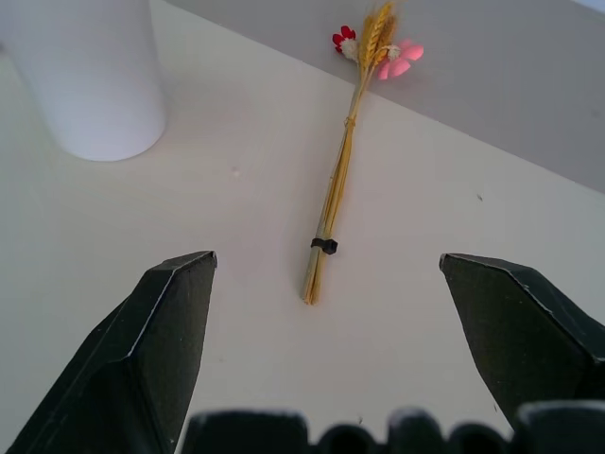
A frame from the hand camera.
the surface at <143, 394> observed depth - 0.060 m
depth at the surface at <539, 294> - 0.068 m
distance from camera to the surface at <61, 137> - 0.238 m
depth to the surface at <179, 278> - 0.076 m
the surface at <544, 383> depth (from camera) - 0.065 m
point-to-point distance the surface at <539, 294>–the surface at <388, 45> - 0.329 m
